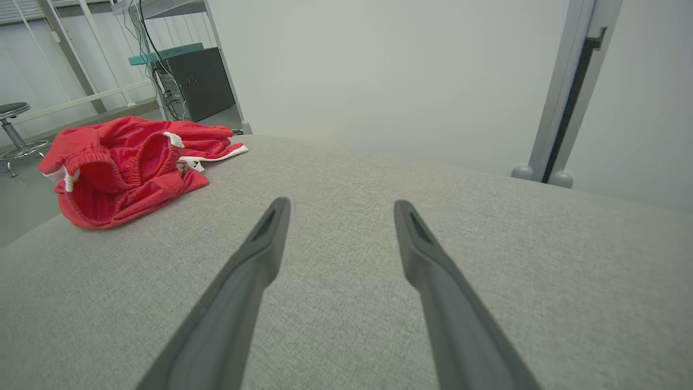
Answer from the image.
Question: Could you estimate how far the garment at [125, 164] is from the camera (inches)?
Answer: The garment at [125, 164] sits about 13.0 in away.

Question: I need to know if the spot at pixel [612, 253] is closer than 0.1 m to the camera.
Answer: No

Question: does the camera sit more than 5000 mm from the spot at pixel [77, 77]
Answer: No

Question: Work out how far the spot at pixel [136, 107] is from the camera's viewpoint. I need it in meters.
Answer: It's roughly 2.482 m from the lens.

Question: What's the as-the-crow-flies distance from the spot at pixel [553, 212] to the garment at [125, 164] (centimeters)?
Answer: Around 49.4 cm, point to point.

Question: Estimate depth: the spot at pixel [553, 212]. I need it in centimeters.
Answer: Looks like 25.6 cm.

